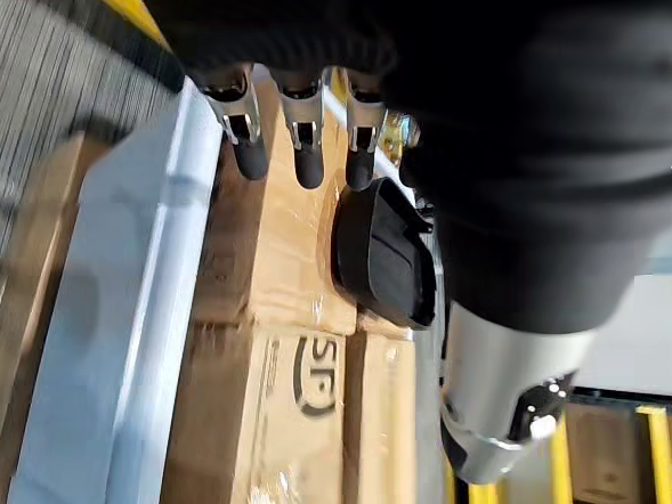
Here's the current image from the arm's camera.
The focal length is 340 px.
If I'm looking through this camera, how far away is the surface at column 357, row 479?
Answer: 33.3 cm
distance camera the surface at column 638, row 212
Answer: 7.0 cm
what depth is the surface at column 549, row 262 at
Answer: 8.5 cm
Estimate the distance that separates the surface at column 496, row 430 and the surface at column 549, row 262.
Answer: 8.5 cm
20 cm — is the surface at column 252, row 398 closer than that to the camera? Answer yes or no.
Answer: no
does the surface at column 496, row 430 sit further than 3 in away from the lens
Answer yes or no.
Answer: yes
